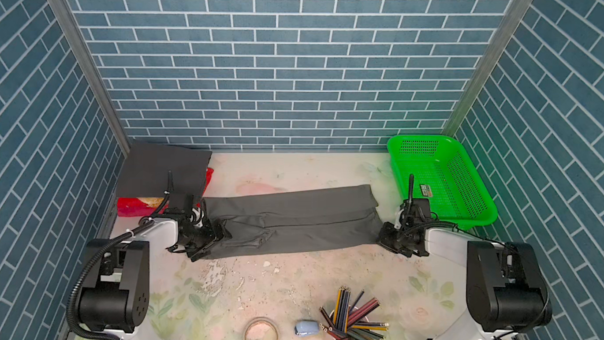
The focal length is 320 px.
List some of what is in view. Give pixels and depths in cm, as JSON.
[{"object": "green plastic basket", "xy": [443, 175], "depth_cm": 116.4}, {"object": "small blue pencil sharpener", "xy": [301, 328], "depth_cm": 79.6}, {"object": "bundle of coloured pencils", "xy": [348, 326], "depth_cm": 75.8}, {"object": "roll of clear tape", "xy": [261, 334], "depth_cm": 82.5}]
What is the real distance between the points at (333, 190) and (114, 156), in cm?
79.4
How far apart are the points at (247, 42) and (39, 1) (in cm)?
52.4
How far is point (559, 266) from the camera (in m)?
0.76
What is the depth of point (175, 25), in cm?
90.4
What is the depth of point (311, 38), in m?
0.93
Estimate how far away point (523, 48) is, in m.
0.86
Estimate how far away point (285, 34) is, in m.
0.92
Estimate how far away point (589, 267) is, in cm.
68.0
